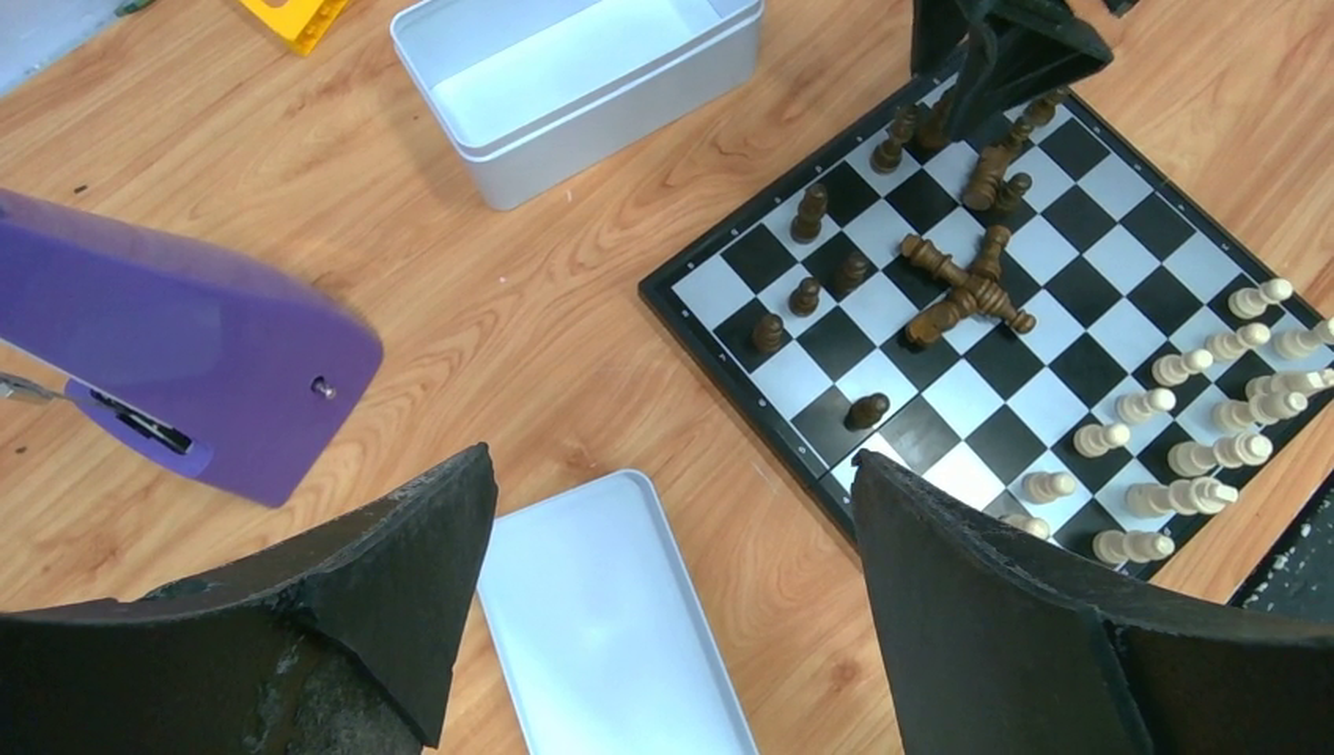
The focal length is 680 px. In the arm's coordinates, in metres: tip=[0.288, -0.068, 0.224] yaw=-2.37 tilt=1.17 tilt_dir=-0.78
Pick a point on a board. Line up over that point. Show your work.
Board: pixel (740, 378)
Going straight down, the gripper lands at: (690, 530)
Error right in the picture ≈ 0.027 m
Error up in the picture ≈ 0.077 m
Picture right, in the arm's axes = (cos(yaw), sin(yaw)) = (cos(-2.37), sin(-2.37)) = (-0.717, -0.697)
Picture up, in the arm's axes = (-sin(yaw), cos(yaw)) = (0.697, -0.717)
Move = error right × picture right + error up × picture up = 0.027 × (-0.717, -0.697) + 0.077 × (0.697, -0.717) = (0.034, -0.074) m
Goal = tip + move = (0.288, -0.068) + (0.034, -0.074) = (0.322, -0.142) m
Distance to move = √(0.034² + (-0.074)²) = 0.081 m
Lined up before moving (within 0.02 m)? 0.081 ≥ 0.02, so no
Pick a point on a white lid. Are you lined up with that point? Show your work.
White lid: pixel (606, 614)
Going straight down, the gripper lands at: (690, 530)
Error right in the picture ≈ -0.042 m
Error up in the picture ≈ -0.042 m
Picture right, in the arm's axes = (cos(yaw), sin(yaw)) = (cos(-2.37), sin(-2.37)) = (-0.717, -0.697)
Picture up, in the arm's axes = (-sin(yaw), cos(yaw)) = (0.697, -0.717)
Move = error right × picture right + error up × picture up = -0.042 × (-0.717, -0.697) + (-0.042) × (0.697, -0.717) = (0.001, 0.059) m
Goal = tip + move = (0.288, -0.068) + (0.001, 0.059) = (0.289, -0.009) m
Distance to move = √(0.001² + 0.059²) = 0.059 m
Lined up (within 0.02 m)? 0.059 ≥ 0.02, so no
